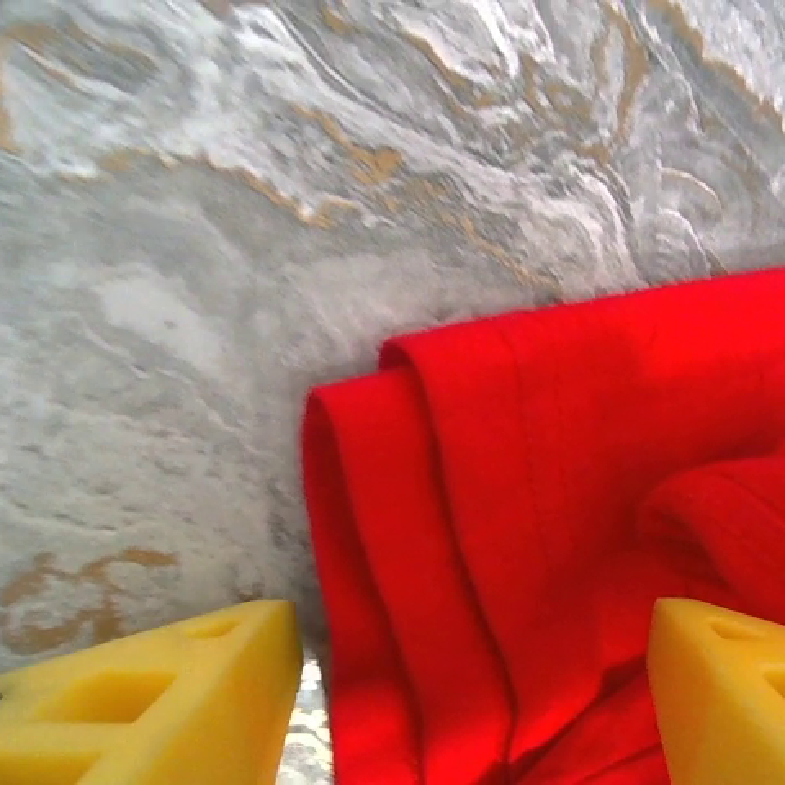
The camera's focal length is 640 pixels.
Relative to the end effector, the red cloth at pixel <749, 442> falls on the right.
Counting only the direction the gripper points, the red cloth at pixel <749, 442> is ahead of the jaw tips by 32 mm.
